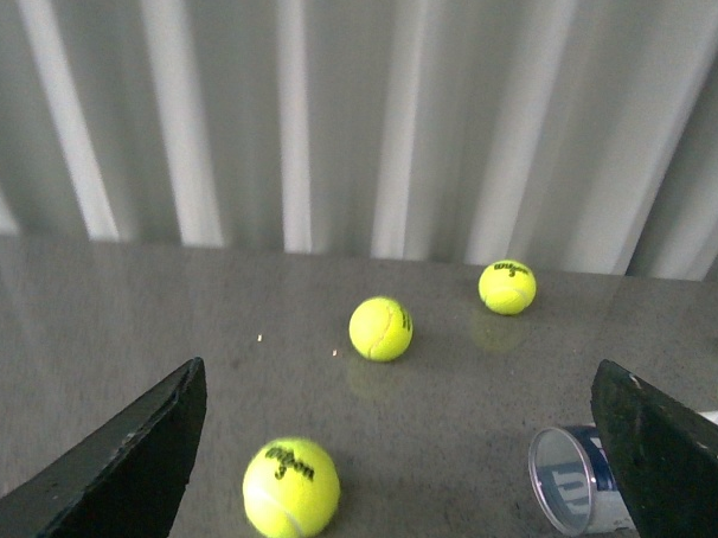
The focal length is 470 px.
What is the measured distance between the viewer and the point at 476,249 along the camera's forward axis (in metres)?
0.709

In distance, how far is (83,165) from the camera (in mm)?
636

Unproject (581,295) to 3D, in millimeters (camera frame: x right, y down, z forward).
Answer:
(312, 38, 667)

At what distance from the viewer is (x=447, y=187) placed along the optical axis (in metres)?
0.671

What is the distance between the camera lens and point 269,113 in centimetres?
62.1

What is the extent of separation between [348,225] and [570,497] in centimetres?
46.0

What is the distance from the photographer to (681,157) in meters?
0.641

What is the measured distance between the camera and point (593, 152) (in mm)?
645

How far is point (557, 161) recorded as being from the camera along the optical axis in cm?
65.0

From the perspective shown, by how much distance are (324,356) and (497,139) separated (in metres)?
0.364

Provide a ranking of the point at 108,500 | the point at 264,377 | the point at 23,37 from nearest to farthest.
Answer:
the point at 108,500 → the point at 264,377 → the point at 23,37

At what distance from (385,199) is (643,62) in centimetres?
35.4

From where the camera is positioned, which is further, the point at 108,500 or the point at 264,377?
the point at 264,377

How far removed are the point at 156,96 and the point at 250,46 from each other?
13.6 centimetres

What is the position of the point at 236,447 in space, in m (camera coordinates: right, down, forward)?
(-0.106, 0.153, 0.400)

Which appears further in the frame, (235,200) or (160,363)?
(235,200)

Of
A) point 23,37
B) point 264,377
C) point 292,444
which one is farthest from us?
point 23,37

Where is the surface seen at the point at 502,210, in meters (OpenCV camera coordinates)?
(0.201, -0.082, 0.665)

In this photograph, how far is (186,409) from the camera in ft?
0.288

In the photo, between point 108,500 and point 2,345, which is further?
point 2,345

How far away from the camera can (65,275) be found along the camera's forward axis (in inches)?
24.06

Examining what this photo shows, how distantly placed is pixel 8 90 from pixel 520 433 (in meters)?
0.745

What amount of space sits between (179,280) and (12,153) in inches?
12.34
